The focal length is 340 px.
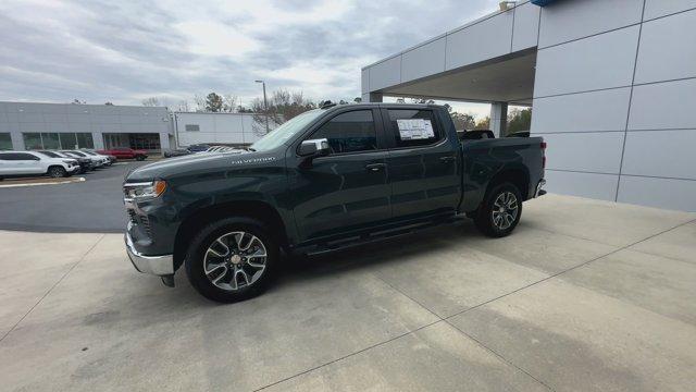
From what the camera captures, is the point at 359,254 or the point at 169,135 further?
the point at 169,135

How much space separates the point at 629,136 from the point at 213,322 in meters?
9.11

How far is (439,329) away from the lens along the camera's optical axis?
287 centimetres

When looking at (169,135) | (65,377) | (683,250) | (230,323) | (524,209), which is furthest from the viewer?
(169,135)

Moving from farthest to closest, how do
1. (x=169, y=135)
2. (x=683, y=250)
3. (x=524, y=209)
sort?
(x=169, y=135) → (x=524, y=209) → (x=683, y=250)

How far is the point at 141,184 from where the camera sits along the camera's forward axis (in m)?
3.10

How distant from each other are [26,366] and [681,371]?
185 inches

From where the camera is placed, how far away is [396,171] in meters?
4.08

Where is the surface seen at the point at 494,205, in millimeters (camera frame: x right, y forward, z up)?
(2182, 5086, -138)

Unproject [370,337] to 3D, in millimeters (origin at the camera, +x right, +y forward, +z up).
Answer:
(183, 2801, -1157)

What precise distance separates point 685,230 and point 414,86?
41.1 feet

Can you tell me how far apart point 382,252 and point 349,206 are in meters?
1.23

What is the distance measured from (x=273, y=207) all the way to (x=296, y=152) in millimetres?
618

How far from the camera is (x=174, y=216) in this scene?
310cm

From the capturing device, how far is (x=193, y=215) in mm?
3225

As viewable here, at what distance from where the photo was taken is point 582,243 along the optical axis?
4.97 m

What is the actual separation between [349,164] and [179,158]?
6.20 feet

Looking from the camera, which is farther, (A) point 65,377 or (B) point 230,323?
(B) point 230,323

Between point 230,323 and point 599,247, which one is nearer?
point 230,323

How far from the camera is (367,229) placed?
159 inches

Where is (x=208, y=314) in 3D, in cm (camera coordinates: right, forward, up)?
(-134, 327, -113)

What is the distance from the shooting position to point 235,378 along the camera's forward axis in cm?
238

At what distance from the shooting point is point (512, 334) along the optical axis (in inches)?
109
